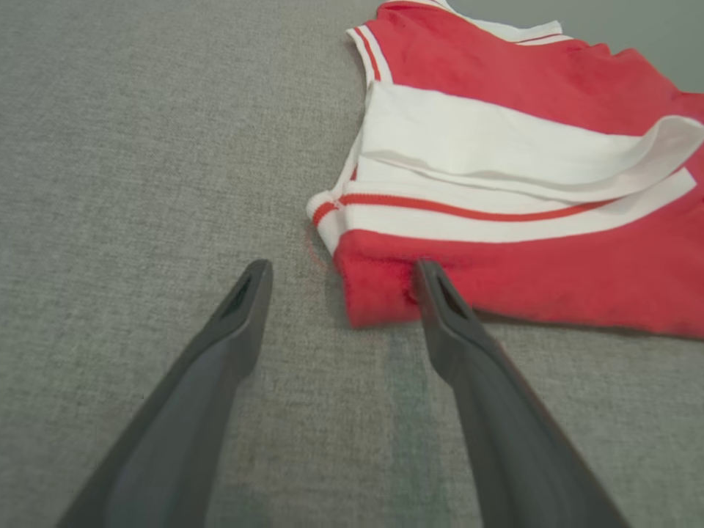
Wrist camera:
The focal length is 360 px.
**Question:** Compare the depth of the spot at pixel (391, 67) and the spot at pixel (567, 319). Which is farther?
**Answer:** The spot at pixel (391, 67)

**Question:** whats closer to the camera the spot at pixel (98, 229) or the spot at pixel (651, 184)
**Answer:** The spot at pixel (98, 229)

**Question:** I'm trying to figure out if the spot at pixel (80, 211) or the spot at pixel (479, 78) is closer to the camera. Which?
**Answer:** The spot at pixel (80, 211)

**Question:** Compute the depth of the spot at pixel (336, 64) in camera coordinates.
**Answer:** 6.8 inches

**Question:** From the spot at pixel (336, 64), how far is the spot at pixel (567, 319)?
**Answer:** 6.0 inches

